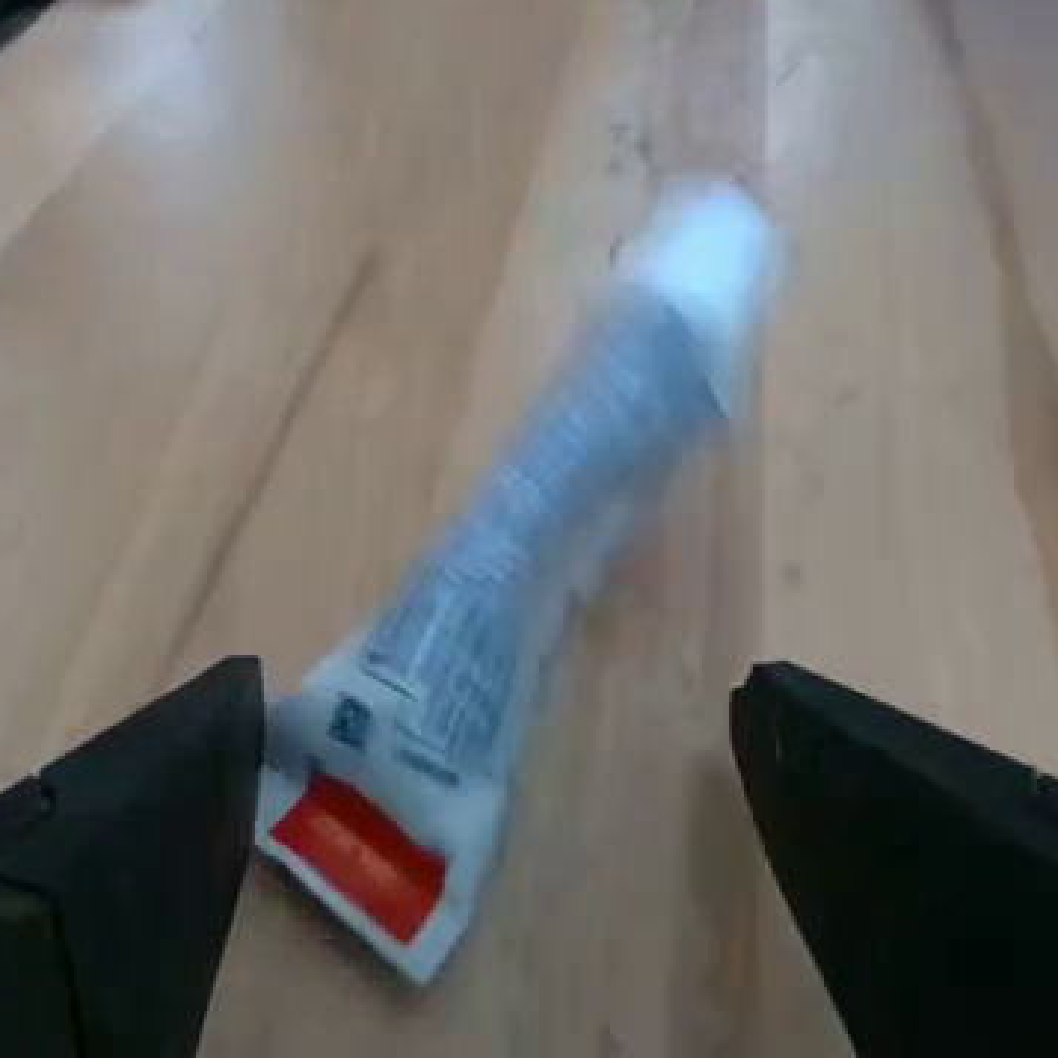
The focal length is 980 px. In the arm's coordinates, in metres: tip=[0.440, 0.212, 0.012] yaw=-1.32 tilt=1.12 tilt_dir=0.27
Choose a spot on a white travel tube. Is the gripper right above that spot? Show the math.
White travel tube: at (531, 570)
Going straight down, the gripper lands at: (500, 699)
Offset right in the image: about 0.004 m
Offset up in the image: about 0.015 m
Image right, in the arm's axes = (cos(yaw), sin(yaw)) = (cos(-1.32), sin(-1.32)) = (0.248, -0.969)
Image up, in the arm's axes = (-sin(yaw), cos(yaw)) = (0.969, 0.248)
Move = offset right * image right + offset up * image up = 0.004 * (0.248, -0.969) + 0.015 * (0.969, 0.248) = (0.016, 0.000) m
Target = tip + move = (0.440, 0.212) + (0.016, 0.000) = (0.456, 0.212) m
Length of the move = sqrt(0.016^2 + 0.000^2) = 0.016 m
Lined up (within 0.02 m)? 0.016 < 0.02, so yes
